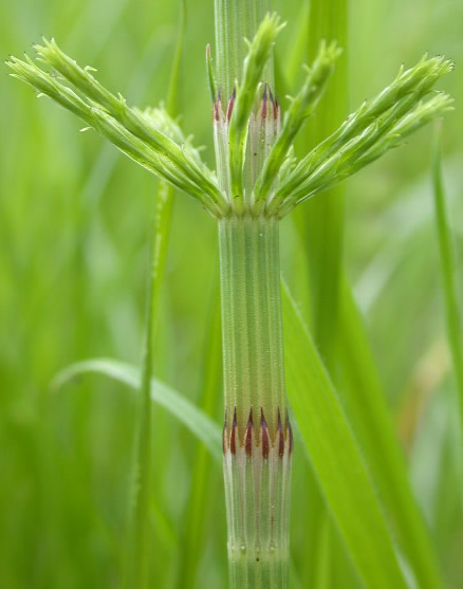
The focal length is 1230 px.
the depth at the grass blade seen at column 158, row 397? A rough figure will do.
4 inches
